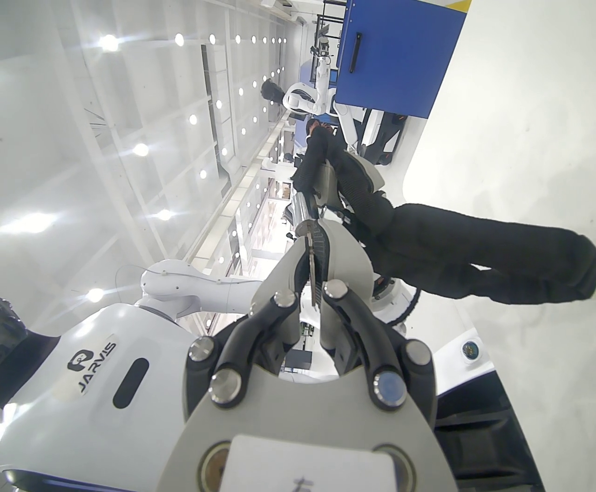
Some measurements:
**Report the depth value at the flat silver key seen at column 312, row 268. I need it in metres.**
I'd say 0.116 metres.

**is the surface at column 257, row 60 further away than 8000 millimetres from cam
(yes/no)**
no

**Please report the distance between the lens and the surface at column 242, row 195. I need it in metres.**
Depth: 5.589 metres.

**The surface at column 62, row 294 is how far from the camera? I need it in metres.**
2.688 metres, roughly.

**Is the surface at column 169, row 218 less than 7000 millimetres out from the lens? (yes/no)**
yes

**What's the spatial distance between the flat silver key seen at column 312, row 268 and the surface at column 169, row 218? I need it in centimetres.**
Close to 485.7 centimetres.

